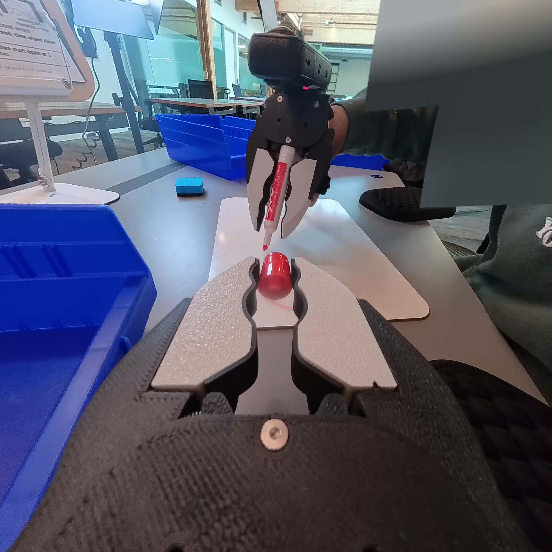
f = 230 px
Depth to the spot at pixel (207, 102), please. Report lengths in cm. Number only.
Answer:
311.3
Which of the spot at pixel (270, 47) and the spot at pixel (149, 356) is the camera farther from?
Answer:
spot at pixel (270, 47)
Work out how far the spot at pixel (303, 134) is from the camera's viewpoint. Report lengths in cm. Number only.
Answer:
24.5
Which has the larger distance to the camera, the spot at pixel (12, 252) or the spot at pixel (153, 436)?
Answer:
spot at pixel (12, 252)
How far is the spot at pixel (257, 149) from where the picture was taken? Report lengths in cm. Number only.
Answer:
26.5
